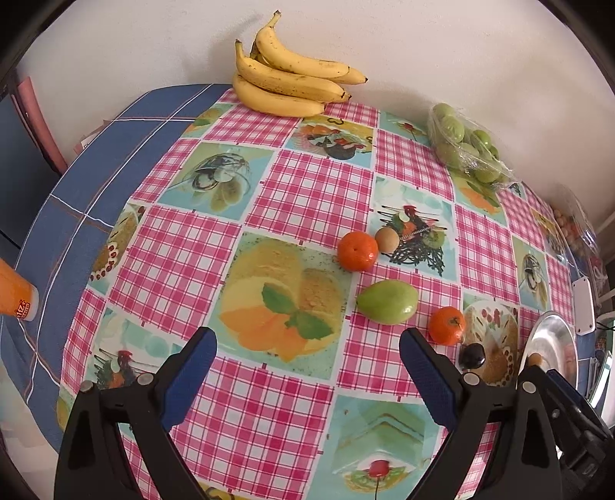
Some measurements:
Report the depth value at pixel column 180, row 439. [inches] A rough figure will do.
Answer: about 6 inches
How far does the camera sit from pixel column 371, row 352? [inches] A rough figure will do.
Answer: about 8 inches
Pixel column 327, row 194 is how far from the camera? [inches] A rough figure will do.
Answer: about 10 inches
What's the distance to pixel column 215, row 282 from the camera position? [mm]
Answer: about 207 millimetres
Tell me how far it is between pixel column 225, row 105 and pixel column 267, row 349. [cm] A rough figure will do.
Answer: about 40 centimetres
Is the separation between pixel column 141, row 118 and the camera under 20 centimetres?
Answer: no
